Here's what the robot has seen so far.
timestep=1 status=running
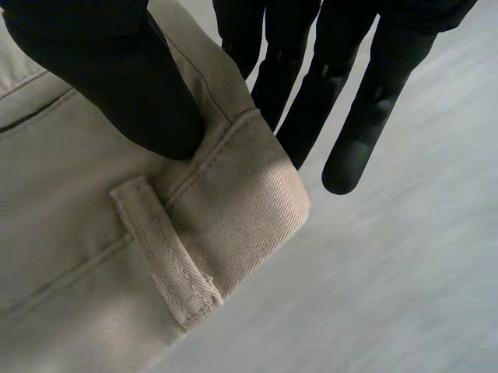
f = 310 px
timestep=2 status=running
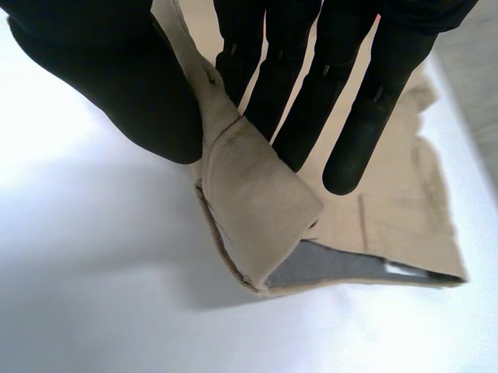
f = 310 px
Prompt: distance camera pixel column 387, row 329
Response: Pixel column 387, row 329 sits about 34.3 centimeters away.

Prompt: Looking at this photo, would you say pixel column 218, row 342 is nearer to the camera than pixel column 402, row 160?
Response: yes

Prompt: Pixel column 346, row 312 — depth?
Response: It's roughly 33.1 centimeters from the lens.

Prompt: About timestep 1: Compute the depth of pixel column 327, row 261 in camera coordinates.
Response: It's 52.1 centimeters away.

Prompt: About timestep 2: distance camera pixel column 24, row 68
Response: Estimated at 27.8 centimeters.

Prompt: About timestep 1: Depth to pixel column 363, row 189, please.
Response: I'd say 54.6 centimeters.

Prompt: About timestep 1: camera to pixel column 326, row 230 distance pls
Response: It's 53.4 centimeters away.

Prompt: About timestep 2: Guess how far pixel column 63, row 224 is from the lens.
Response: Pixel column 63, row 224 sits about 25.8 centimeters away.

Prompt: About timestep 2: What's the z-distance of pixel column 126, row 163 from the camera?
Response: 28.9 centimeters from the camera.

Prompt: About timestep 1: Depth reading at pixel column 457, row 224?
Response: The depth is 52.2 centimeters.

